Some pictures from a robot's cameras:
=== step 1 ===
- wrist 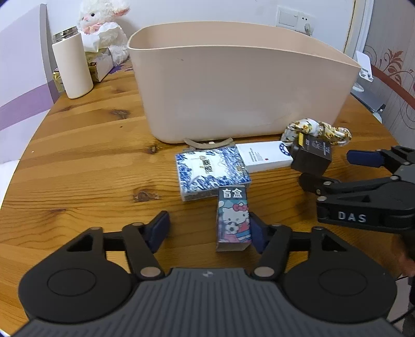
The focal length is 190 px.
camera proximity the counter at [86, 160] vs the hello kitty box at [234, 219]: The hello kitty box
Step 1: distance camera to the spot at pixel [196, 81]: 15.2 centimeters
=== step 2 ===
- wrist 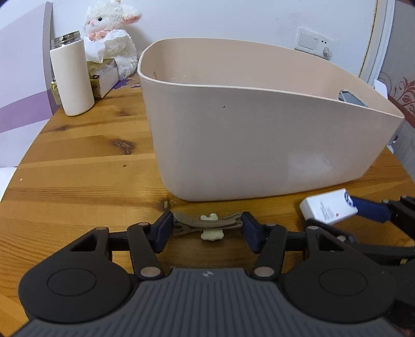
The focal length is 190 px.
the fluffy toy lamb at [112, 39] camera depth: 31.9 centimeters
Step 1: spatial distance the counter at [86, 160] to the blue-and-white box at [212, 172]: 15.8 centimeters
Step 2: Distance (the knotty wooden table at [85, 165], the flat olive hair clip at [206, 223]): 16.2 centimeters
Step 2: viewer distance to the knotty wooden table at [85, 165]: 20.1 centimeters
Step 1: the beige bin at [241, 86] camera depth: 16.2 centimeters
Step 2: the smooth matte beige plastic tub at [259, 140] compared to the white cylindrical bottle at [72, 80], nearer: The smooth matte beige plastic tub
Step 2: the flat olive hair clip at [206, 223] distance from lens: 15.2 centimeters
